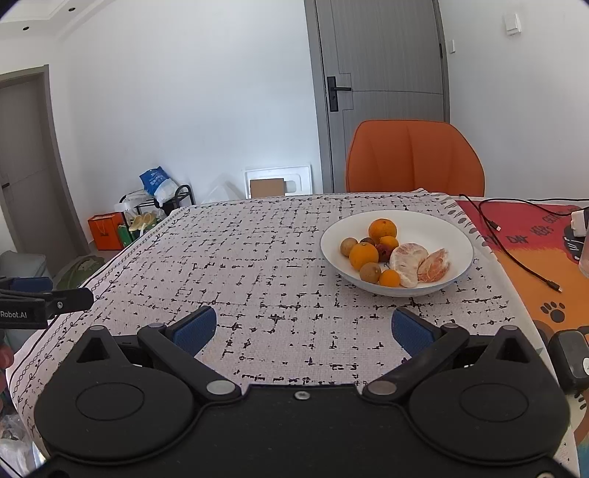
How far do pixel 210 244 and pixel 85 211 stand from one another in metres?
2.599

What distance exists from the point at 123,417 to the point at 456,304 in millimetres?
320

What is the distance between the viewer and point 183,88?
5.242 ft

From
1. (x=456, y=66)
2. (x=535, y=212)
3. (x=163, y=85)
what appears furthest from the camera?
(x=163, y=85)

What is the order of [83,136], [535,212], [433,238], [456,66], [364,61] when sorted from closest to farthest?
1. [433,238]
2. [535,212]
3. [456,66]
4. [364,61]
5. [83,136]

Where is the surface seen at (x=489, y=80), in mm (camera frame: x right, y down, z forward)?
(867, -752, 876)

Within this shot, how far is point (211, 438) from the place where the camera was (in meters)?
0.040

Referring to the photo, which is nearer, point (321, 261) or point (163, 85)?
point (321, 261)

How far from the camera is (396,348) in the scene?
238mm

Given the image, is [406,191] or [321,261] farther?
[406,191]

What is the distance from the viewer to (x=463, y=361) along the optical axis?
74 mm

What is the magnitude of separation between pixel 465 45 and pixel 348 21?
0.724 metres

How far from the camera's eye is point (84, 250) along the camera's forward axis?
6.904 feet

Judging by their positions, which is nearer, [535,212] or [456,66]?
[535,212]

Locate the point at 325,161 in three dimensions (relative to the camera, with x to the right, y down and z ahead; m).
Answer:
(0.151, -0.530, 1.737)

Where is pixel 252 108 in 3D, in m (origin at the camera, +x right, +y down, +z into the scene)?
(-0.328, -0.885, 1.638)

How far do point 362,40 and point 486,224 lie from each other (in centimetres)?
151.2

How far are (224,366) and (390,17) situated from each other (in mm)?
1919

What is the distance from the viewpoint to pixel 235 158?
5.947 ft

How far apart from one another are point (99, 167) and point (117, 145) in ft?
1.119

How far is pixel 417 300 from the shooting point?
0.291 m

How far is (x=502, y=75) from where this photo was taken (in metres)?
0.759

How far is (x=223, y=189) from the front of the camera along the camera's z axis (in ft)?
5.839
